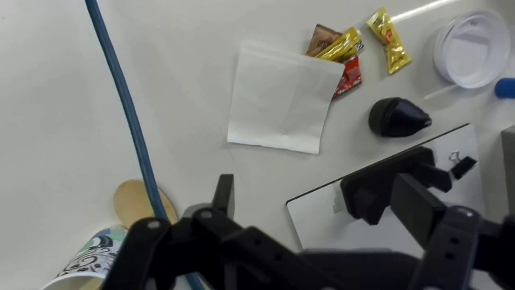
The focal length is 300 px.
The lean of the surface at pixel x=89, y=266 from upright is 11 deg.
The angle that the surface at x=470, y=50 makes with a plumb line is 89 deg.
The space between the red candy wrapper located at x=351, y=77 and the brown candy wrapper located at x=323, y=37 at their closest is 3 centimetres.
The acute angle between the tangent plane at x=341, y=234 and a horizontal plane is 2 deg.
